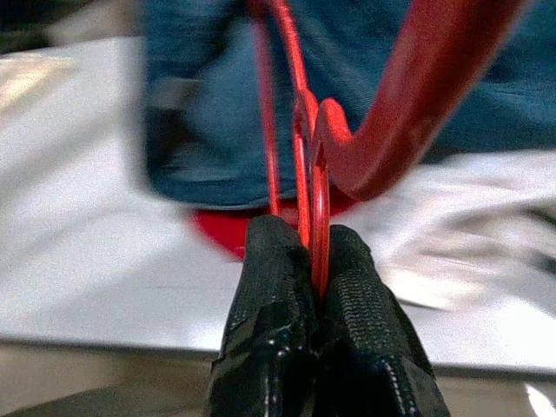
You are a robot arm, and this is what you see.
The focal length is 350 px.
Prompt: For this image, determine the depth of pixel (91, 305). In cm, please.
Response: The depth is 24.2 centimetres.

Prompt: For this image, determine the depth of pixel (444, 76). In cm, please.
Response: The depth is 4.4 centimetres.

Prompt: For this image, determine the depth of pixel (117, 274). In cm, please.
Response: The depth is 25.7 centimetres.

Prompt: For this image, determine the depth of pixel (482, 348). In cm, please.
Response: The depth is 18.0 centimetres.

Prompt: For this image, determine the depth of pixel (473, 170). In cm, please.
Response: The depth is 18.1 centimetres.

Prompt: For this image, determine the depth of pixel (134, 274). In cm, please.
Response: The depth is 25.5 centimetres.

